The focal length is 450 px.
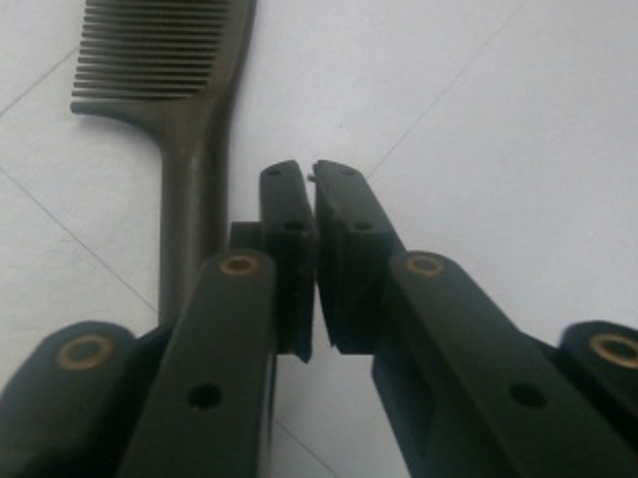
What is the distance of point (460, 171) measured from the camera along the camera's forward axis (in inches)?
6.17

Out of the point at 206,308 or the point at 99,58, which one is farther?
the point at 99,58

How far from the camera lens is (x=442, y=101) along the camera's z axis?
0.158m

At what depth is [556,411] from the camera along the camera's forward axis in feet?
0.177

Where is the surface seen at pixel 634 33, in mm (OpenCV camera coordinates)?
(119, -78, 180)

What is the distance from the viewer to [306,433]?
134 mm

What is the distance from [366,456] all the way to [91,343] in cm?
10.4

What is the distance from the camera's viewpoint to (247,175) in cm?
13.8

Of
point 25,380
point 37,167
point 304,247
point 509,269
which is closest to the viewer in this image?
point 25,380

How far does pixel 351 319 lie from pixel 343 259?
1.3cm

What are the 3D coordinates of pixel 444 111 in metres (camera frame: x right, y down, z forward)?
(0.042, -0.044, 0.157)

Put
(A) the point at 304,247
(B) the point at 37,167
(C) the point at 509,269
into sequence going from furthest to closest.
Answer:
(C) the point at 509,269 → (B) the point at 37,167 → (A) the point at 304,247

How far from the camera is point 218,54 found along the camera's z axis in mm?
132

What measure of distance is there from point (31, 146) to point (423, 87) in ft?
0.416

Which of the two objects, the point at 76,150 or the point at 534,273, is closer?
the point at 76,150

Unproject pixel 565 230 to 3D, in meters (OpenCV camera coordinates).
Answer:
(0.086, -0.003, 0.164)

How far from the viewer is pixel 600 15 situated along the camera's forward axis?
0.177m

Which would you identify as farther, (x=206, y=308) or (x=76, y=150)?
(x=76, y=150)

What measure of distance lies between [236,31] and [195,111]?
0.103 ft

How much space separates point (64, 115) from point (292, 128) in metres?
0.069

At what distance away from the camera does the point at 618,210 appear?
17.1cm

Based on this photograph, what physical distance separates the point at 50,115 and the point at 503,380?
0.134m

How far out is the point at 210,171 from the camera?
0.124m
